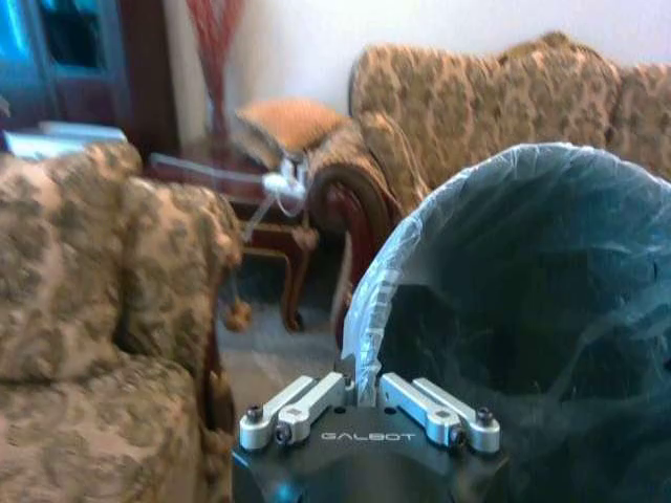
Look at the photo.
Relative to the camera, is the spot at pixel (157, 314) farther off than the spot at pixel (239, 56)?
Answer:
no
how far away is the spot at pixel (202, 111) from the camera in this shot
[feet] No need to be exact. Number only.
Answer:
7
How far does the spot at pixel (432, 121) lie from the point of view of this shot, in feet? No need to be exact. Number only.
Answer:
6
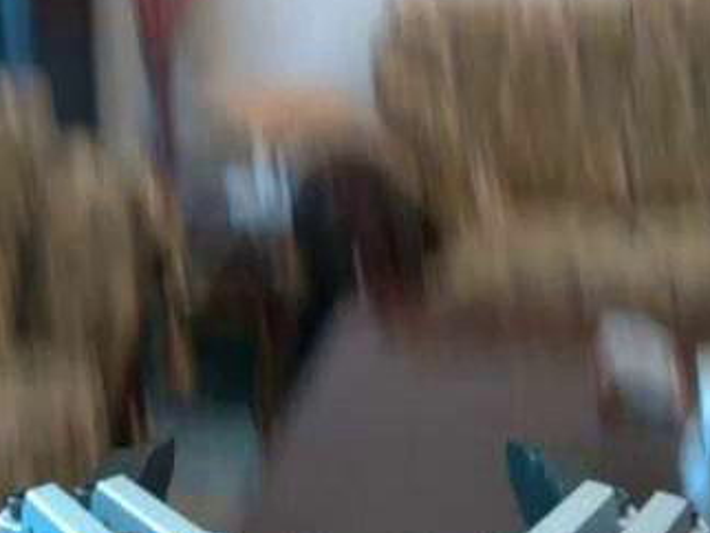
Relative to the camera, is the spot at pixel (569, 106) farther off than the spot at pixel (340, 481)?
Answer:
yes
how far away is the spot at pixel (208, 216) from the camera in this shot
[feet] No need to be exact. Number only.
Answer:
6
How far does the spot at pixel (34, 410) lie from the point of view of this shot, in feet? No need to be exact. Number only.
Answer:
3
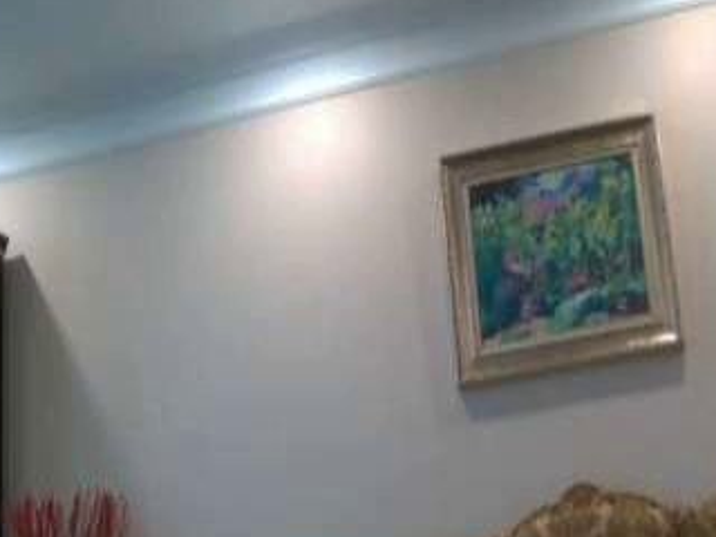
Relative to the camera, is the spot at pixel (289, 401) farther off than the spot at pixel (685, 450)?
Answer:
yes
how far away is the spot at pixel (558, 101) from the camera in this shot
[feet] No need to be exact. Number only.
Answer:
9
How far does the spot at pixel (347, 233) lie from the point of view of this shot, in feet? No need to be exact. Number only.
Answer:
9
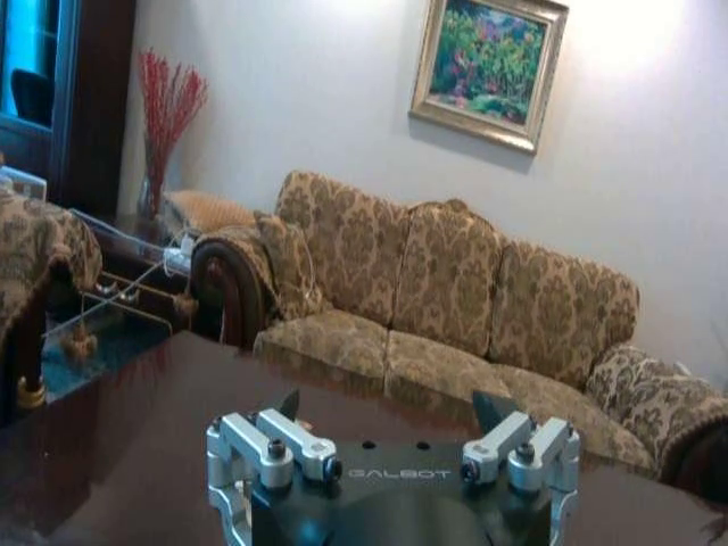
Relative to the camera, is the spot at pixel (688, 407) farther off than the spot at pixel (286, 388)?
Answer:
yes
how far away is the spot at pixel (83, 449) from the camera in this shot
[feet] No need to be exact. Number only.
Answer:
2
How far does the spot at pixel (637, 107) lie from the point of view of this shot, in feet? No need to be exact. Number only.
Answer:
7
